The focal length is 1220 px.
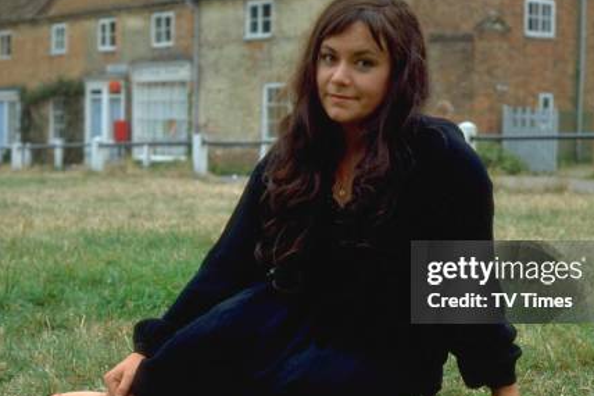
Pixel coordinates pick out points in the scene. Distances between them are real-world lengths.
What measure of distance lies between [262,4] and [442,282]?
72.4 feet

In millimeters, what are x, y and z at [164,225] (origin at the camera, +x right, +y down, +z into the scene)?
(-871, 182, 8048)

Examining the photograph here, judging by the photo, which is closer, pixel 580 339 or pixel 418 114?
pixel 418 114

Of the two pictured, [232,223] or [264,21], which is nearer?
[232,223]

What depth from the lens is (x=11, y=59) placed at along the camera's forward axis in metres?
31.5

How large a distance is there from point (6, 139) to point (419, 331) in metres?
29.9

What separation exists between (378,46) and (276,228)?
1.71 ft

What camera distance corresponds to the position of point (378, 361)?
2995 mm

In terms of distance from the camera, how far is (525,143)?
21006 mm

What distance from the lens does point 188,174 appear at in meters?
18.8

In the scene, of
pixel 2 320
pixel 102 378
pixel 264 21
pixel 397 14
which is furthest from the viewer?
pixel 264 21

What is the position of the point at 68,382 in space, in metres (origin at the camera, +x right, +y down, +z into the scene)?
(-0.66, 0.54, 3.57)

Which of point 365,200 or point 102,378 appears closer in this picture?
point 365,200

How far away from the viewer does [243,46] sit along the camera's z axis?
25020 mm

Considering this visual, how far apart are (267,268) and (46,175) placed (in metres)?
15.7

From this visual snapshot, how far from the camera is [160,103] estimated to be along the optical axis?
27.2 metres

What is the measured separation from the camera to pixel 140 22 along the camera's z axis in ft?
90.5

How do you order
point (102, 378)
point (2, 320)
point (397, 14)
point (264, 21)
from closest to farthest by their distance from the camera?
point (397, 14)
point (102, 378)
point (2, 320)
point (264, 21)

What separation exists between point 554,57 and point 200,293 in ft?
72.5

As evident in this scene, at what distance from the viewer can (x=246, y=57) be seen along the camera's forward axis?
24989 mm

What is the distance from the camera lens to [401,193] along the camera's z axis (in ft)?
9.61

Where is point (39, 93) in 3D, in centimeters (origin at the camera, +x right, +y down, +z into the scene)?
(-632, -256, 3014)

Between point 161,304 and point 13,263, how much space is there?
4.08 ft
